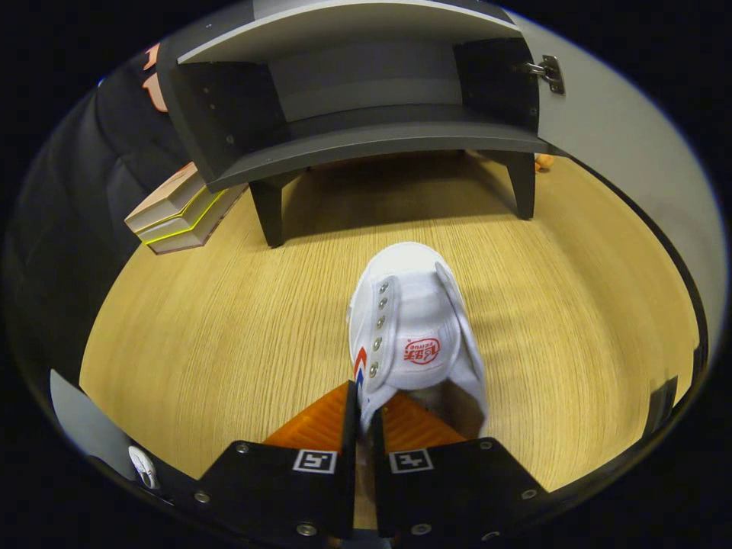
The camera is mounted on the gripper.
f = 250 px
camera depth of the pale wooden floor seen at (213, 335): 211 mm
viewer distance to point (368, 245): 255 mm
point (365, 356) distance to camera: 130 mm
